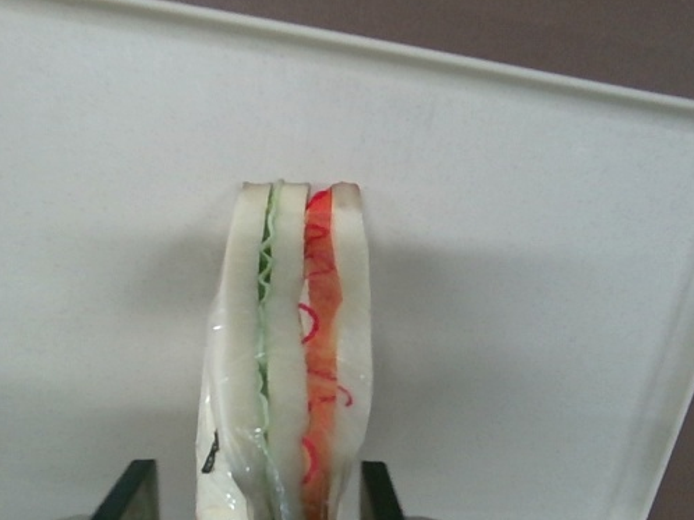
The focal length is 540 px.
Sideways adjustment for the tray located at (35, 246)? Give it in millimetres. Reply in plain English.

Relative to the jaws, the side-to-side position of the tray located at (35, 246) is 91 millimetres left.

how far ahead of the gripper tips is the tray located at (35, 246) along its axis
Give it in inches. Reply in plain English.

Projected onto the approach axis, the distance from the fingertips to the tray located at (35, 246) comes to 2.3 inches.

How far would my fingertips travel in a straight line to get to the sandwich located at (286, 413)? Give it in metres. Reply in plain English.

The distance separating the sandwich located at (286, 413) from the fingertips is 0.024 metres.

